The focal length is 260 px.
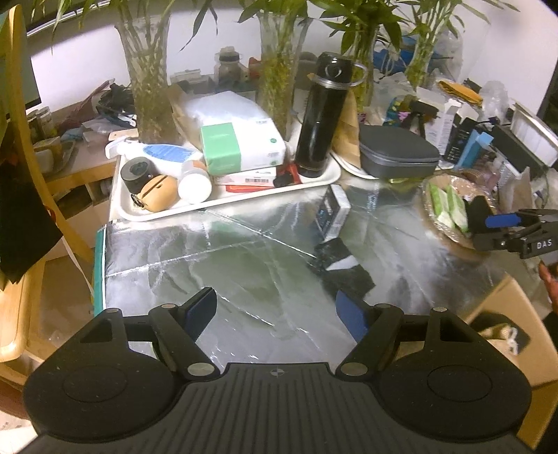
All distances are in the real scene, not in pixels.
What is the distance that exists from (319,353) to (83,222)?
0.819m

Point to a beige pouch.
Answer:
(495, 330)

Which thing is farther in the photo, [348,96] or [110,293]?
[348,96]

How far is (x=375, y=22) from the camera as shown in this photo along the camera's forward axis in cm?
41.7

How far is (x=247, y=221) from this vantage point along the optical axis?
41.9 centimetres

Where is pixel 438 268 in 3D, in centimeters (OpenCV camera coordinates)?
(29.7, 6.4, 40.6)

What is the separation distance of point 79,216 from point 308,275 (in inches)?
30.01

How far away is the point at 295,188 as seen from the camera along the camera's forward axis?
1.501 feet

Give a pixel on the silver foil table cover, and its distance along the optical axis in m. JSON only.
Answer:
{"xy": [244, 265], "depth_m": 0.367}

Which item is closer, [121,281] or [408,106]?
[121,281]

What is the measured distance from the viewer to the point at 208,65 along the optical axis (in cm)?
80.8

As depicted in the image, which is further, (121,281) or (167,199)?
(167,199)

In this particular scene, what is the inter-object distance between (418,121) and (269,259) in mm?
587

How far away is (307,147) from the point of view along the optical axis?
464mm

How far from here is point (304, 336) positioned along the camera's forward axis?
312 mm

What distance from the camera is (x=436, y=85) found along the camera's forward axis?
0.671 m

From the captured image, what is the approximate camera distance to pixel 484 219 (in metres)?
0.430

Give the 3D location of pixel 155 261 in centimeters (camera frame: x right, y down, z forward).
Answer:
(-17.9, 4.1, 35.1)

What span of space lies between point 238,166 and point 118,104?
0.490 metres

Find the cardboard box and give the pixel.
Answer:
(507, 312)
